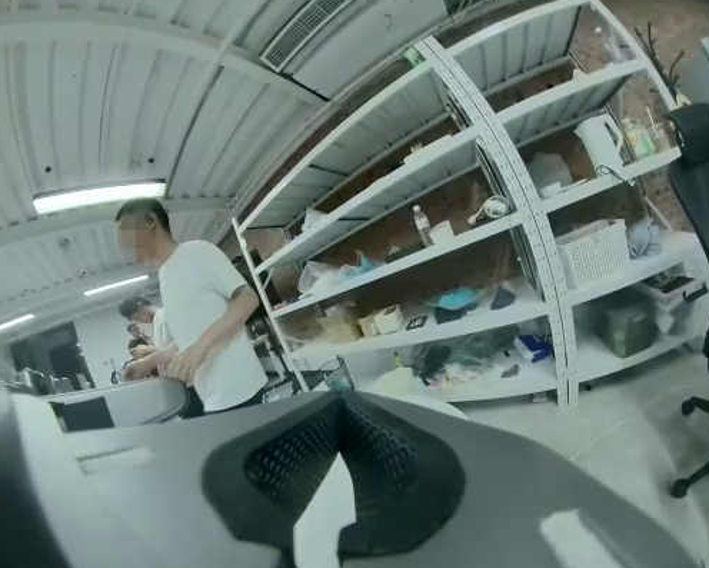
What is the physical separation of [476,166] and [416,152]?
636mm

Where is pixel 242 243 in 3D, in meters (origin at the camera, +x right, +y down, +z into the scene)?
(-1.020, -0.369, 1.809)

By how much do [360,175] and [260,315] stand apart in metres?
1.850

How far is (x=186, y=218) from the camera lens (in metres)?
2.739

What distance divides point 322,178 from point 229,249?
8.336 ft

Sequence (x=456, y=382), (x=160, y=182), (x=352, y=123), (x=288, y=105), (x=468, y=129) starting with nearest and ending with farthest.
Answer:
1. (x=468, y=129)
2. (x=352, y=123)
3. (x=456, y=382)
4. (x=160, y=182)
5. (x=288, y=105)

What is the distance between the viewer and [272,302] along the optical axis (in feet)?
6.393

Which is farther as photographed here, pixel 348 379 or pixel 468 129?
pixel 348 379

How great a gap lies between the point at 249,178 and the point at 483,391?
3.322 metres

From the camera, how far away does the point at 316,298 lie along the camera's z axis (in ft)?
4.845

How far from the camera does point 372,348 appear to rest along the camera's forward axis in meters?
1.353

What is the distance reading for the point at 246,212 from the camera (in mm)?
2664

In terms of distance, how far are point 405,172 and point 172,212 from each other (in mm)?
2824

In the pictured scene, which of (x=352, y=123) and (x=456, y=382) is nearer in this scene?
(x=352, y=123)

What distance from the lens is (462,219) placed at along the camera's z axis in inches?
56.11

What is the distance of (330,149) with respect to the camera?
4.096ft

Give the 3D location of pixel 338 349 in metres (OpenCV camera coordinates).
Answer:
(-0.116, 0.475, 1.516)

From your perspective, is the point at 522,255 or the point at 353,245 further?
the point at 353,245

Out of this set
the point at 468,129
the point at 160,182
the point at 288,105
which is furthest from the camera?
the point at 288,105

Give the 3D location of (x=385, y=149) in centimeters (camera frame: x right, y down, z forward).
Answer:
(24.5, -103.0, 150.4)

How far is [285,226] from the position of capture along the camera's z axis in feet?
7.454

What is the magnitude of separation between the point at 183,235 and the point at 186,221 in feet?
1.669

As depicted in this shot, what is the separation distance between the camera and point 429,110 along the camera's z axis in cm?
117.4
